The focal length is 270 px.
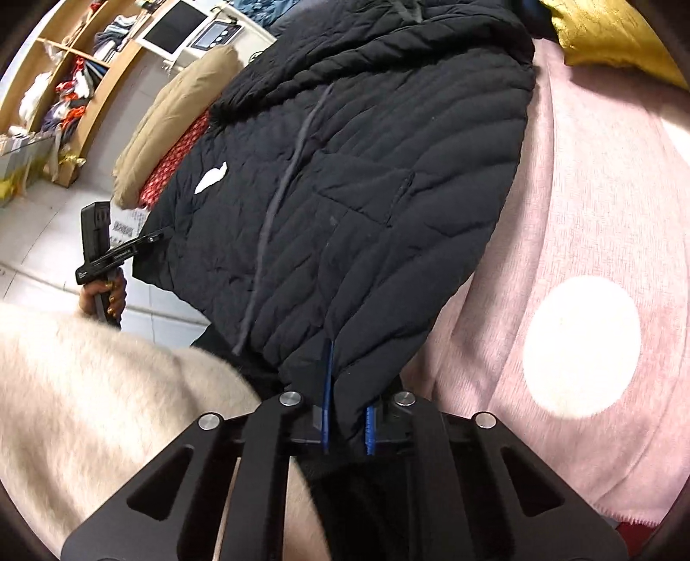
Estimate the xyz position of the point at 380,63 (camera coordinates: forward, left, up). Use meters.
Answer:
(0.186, -0.036, 0.206)

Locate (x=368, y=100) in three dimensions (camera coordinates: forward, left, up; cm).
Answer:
(18.8, -2.2, 15.4)

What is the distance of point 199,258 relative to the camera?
0.29 metres

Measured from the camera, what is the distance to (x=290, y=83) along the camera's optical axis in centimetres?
26.7

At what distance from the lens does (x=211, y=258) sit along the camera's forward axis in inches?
10.61

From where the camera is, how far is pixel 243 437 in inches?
2.63

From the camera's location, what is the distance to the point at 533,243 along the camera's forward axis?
98mm

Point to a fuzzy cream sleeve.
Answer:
[87,389]

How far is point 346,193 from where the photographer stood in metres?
0.16

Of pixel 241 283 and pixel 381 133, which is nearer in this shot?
pixel 381 133

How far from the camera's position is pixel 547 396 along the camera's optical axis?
0.08 metres

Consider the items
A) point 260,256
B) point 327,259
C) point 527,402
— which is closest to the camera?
point 527,402

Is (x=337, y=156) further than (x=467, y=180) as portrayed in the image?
Yes

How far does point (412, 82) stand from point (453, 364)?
8.20 inches

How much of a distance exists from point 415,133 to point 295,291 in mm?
129

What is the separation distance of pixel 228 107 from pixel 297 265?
38.0 cm

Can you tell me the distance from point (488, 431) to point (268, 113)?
394mm

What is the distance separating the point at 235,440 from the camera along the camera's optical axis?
0.07m
